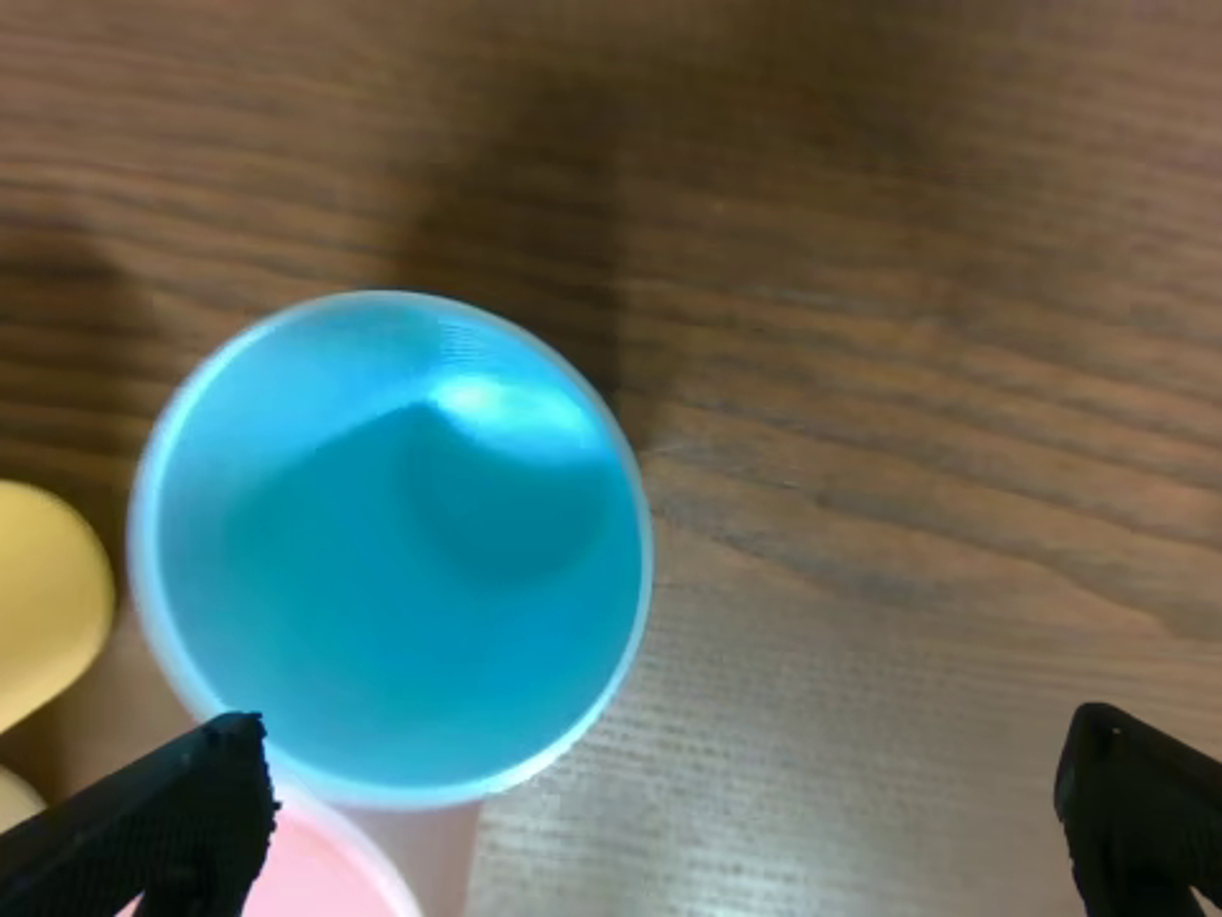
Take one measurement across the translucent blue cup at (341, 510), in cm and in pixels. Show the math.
Physical size ~ 8.2 cm
Edge pixels: (173, 399), (615, 690)
Size in pixels = sqrt((615 - 173)**2 + (690 - 399)**2) = 529 px
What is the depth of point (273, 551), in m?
0.15
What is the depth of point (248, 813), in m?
0.09
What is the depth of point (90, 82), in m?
0.21
